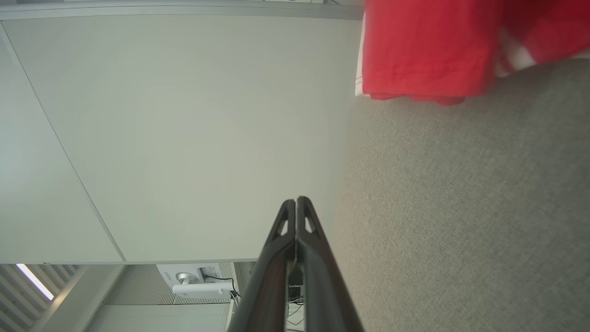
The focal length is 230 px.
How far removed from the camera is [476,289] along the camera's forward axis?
0.15 meters

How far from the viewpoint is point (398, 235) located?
0.23m

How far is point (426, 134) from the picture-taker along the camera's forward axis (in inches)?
7.54

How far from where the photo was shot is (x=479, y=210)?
0.477 ft

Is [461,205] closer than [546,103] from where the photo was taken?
No

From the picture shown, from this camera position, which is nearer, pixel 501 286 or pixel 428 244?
pixel 501 286

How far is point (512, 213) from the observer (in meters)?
0.13

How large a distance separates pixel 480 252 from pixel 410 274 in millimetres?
81

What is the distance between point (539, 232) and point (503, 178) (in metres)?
0.03

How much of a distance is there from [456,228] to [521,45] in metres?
0.12

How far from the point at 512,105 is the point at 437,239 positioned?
0.349 feet

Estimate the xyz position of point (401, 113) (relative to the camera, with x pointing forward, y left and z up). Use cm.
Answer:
(22.7, -10.7, 7.1)

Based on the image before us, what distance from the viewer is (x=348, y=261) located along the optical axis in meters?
0.40

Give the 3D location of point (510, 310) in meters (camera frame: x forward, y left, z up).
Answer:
(0.128, -0.128, -0.075)

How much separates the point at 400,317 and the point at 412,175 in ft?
0.49

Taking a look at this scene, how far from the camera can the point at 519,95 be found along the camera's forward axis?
0.389ft

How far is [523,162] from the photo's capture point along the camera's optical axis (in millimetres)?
119

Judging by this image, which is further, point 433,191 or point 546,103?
point 433,191

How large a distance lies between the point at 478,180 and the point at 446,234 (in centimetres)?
4.9

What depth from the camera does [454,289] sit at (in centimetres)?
16.6

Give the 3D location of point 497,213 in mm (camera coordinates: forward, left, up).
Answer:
(134, -123, -18)
